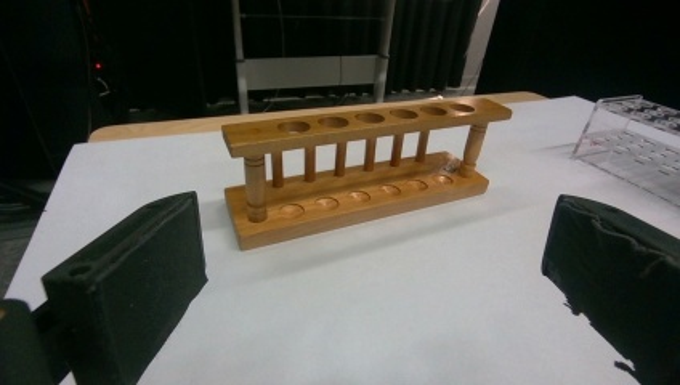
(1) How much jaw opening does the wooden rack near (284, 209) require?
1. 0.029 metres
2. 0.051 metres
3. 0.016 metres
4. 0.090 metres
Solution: 4
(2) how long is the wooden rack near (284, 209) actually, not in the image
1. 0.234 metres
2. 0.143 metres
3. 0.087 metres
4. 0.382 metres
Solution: 1
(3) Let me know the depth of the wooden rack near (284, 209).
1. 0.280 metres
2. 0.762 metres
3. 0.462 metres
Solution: 1
